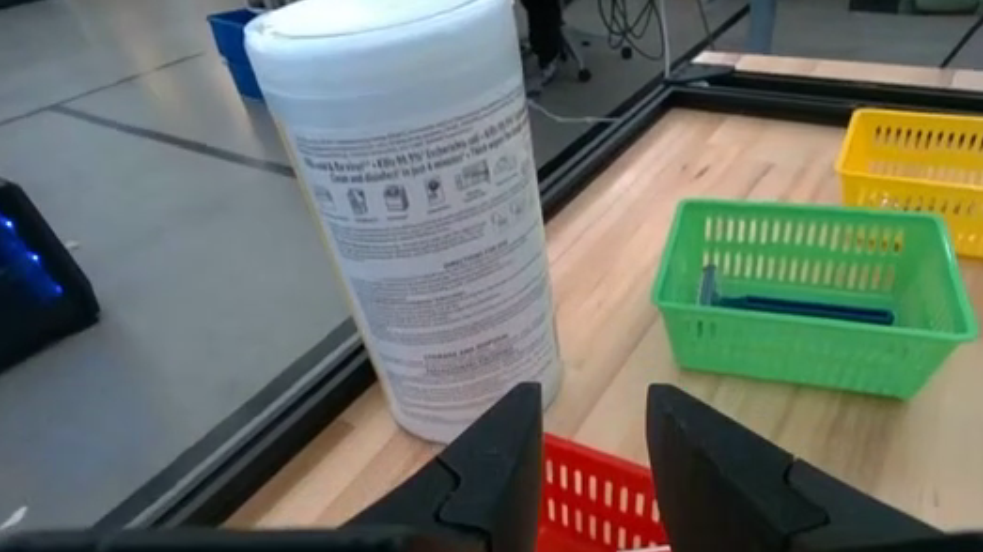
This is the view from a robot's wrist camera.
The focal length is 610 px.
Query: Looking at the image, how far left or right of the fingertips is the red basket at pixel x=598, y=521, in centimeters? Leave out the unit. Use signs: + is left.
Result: -1.4
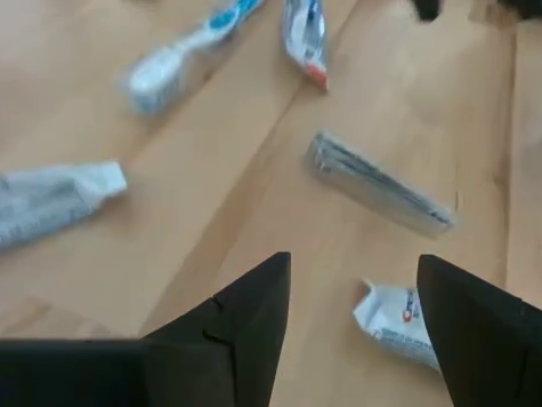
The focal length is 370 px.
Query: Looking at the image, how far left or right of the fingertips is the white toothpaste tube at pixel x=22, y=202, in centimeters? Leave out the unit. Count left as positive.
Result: +12.2
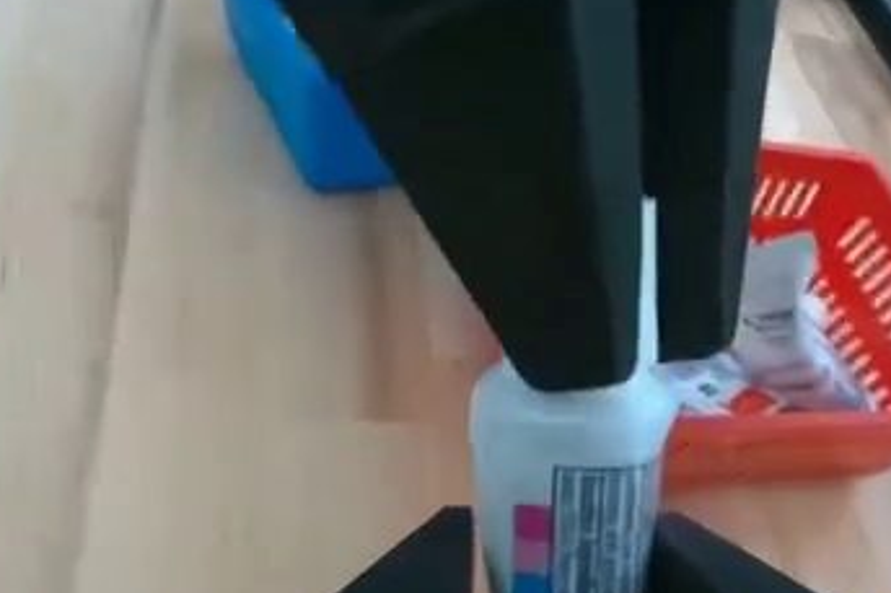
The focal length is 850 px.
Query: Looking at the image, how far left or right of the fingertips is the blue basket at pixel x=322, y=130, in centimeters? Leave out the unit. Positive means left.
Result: +6.6
